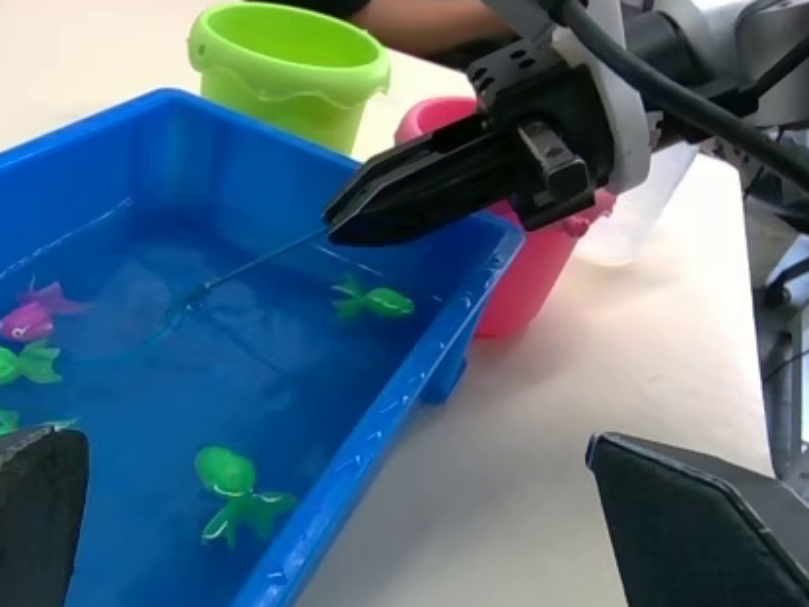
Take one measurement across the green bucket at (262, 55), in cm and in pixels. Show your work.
Actual size ~ 9.8 cm
Edge pixels: (192, 27), (367, 97)
Size in the image = sqrt((367 - 192)**2 + (97 - 27)**2) = 188 px
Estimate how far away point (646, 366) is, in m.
0.39
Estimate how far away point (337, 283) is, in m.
0.35
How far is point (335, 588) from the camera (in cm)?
23.4
